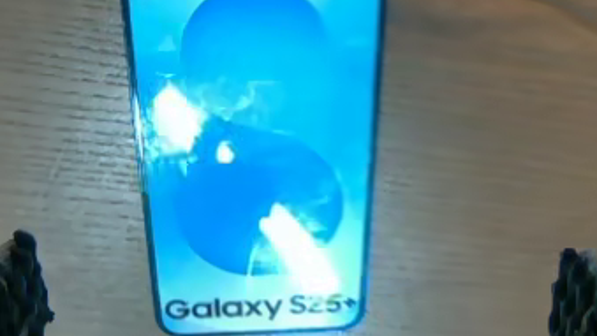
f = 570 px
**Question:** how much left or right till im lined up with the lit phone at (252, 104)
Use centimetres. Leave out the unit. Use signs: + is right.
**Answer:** -1.5

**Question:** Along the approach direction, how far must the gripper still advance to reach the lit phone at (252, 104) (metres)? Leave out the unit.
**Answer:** 0.081

